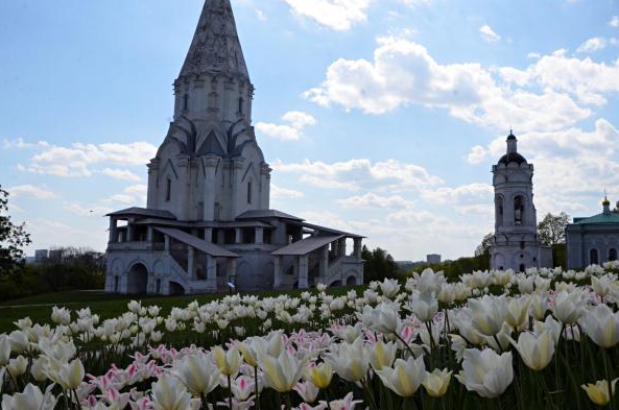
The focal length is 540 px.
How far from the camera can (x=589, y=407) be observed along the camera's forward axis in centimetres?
240

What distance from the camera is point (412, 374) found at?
2.07 metres

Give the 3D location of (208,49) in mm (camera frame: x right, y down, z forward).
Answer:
(-9487, -14622, 50435)

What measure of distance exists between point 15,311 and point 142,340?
2456cm

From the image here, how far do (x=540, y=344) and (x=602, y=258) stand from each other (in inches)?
2259

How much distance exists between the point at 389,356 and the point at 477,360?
45 cm

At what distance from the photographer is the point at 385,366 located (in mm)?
2175

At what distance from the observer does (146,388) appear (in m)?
4.22

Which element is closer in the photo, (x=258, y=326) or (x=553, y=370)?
(x=553, y=370)

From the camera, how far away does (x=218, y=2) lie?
51304mm

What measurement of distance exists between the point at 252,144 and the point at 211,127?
399 centimetres

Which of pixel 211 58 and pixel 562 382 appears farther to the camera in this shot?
pixel 211 58

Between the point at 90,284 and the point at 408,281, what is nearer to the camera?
the point at 408,281

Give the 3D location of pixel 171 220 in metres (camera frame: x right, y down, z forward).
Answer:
(-11.88, 1.32, 47.20)

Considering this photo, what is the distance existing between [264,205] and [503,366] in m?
49.5

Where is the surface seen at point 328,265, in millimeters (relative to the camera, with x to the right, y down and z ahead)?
(1531, 4848, 43354)

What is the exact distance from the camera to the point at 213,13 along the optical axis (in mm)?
50777

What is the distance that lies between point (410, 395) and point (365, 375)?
51cm

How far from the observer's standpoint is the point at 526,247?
5068 centimetres

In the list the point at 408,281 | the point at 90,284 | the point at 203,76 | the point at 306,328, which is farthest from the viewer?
the point at 90,284

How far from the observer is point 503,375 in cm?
195

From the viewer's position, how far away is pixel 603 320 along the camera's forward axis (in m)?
2.29

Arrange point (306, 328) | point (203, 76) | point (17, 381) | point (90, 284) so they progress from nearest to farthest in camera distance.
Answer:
point (17, 381) < point (306, 328) < point (203, 76) < point (90, 284)
